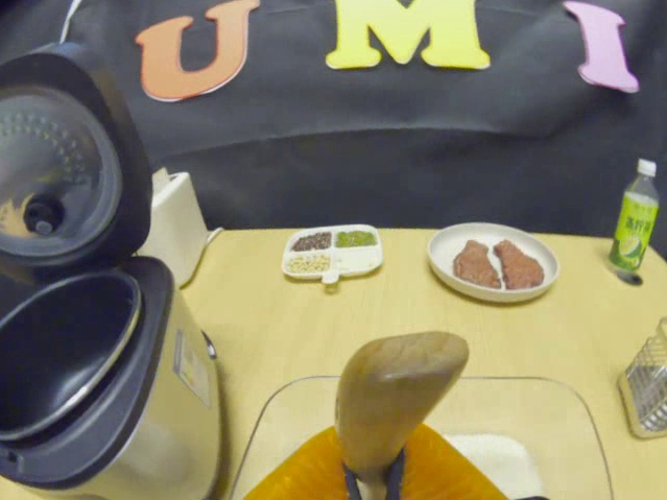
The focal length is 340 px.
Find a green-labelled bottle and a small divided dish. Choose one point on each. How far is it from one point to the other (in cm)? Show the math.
Green-labelled bottle: at (633, 233), depth ≈ 41.0 cm
Small divided dish: at (331, 252), depth ≈ 55.1 cm
Difference in the image plane ≈ 49.0 cm
Depth difference = 55.1 − 41.0 = 14.1 cm
Total distance = √(difference in the image plane² + depth difference²) = √(49.0² + 14.1²) = 51.0 cm
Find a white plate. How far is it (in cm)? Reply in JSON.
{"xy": [489, 233], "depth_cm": 55.7}
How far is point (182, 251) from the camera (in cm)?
48.2
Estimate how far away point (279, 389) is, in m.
0.332
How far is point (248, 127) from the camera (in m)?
0.611
